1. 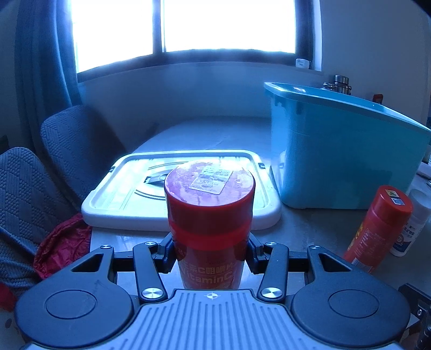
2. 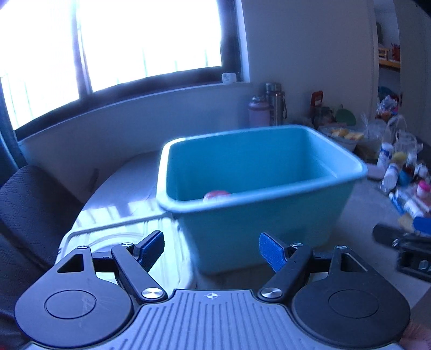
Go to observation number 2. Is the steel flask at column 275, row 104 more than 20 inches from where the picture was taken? Yes.
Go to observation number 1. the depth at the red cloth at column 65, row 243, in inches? 18.8 inches.
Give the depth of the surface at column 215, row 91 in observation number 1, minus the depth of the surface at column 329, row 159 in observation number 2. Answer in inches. 17.4 inches.
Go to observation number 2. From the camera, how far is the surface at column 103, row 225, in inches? 17.1 inches.
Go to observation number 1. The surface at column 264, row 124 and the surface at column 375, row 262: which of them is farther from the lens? The surface at column 264, row 124.
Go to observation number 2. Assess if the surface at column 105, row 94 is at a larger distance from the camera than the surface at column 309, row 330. Yes.
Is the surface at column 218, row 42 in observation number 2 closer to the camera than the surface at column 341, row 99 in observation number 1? No.
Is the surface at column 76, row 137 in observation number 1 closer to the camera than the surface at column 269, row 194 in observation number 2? No.
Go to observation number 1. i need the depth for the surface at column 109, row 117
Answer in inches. 33.7 inches.
